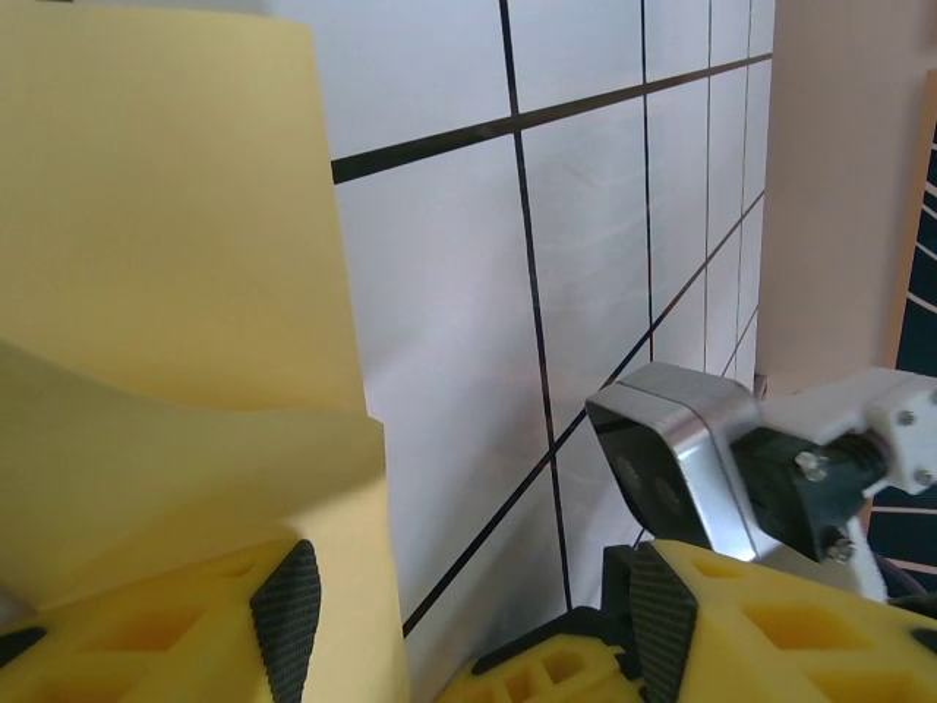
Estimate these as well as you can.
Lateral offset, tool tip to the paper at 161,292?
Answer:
left: 4.1 centimeters
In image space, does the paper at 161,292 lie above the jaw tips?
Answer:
yes
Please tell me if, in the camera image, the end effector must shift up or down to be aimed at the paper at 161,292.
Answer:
up
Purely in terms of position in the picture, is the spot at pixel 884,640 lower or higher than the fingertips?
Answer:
lower
